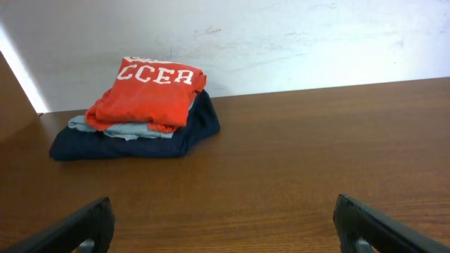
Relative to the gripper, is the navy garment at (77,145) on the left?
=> yes
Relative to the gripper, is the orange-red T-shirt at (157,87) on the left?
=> yes
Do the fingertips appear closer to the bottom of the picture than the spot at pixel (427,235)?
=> no
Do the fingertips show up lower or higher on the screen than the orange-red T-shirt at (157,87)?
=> lower
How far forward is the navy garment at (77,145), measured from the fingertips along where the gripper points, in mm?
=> 282 millimetres
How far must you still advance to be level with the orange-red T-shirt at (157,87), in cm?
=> 34.0 centimetres
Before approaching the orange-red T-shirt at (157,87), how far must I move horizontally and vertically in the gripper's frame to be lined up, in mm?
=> left 127 millimetres, down 48 millimetres
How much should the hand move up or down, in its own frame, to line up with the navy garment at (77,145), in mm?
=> down 138 millimetres
